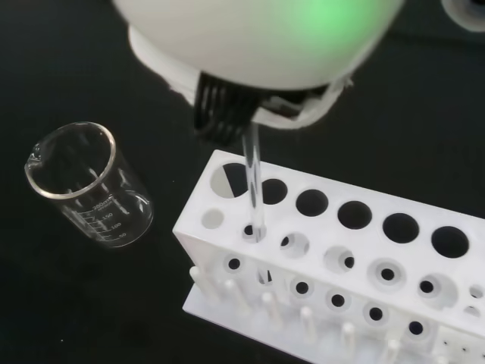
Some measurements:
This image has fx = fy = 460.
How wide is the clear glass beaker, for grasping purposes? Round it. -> 6cm.
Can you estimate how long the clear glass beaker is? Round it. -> 11cm.
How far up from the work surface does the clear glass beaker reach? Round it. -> 10cm.
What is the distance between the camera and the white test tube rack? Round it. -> 28cm.
